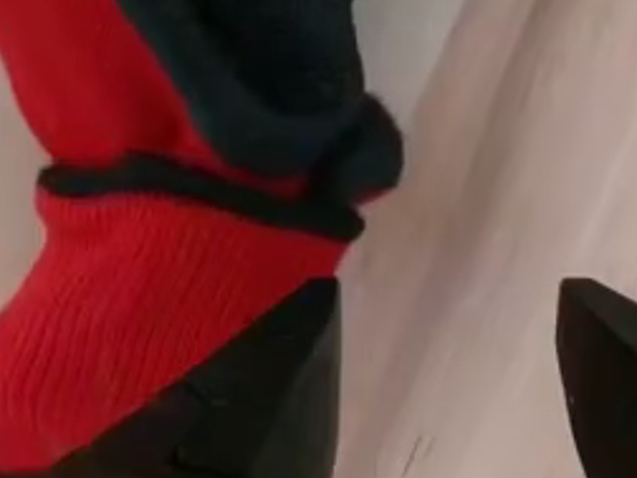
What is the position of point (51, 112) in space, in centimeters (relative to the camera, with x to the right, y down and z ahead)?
(-3.9, -1.9, 12.2)

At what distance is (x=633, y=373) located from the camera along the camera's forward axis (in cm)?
8.0

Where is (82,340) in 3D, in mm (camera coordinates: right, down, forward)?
(-33, 14, 120)

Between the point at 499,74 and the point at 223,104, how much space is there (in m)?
0.08

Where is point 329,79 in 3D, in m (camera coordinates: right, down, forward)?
(0.002, -0.023, 0.119)

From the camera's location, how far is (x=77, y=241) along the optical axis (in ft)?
0.41

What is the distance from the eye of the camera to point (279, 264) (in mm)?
121

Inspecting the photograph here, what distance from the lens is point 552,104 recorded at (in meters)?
0.17

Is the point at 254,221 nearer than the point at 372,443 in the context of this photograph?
Yes

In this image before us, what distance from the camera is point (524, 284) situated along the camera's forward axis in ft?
0.60

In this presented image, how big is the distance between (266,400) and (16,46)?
73 mm

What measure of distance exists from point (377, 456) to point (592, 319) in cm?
11.0

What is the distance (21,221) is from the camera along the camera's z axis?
0.570 ft

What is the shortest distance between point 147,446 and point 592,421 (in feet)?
0.17

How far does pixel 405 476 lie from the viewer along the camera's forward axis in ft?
0.63

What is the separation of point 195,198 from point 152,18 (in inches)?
1.00

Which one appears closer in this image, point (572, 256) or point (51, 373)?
point (51, 373)

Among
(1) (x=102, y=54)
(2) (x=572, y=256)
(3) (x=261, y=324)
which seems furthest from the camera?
(2) (x=572, y=256)

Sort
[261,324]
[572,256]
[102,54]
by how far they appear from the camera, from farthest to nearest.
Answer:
[572,256]
[102,54]
[261,324]

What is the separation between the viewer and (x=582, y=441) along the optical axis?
0.10 metres

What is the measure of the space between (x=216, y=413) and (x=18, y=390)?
0.06 meters

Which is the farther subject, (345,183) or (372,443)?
(372,443)

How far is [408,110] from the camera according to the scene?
17.4 cm
